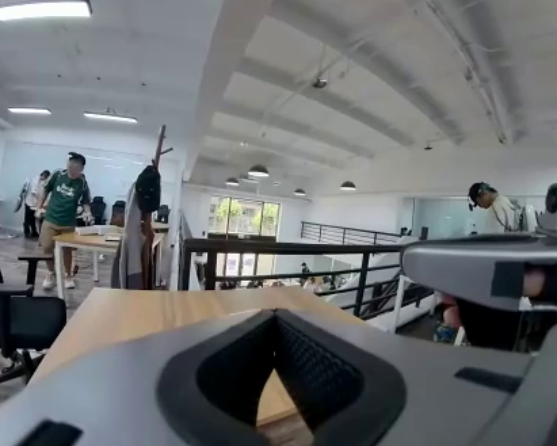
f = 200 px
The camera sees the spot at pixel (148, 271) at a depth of 1.2 m.
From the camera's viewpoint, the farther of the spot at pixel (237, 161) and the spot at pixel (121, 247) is the spot at pixel (237, 161).
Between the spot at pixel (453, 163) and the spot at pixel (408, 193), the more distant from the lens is the spot at pixel (408, 193).
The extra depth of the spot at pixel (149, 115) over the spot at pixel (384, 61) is 1.9 m.
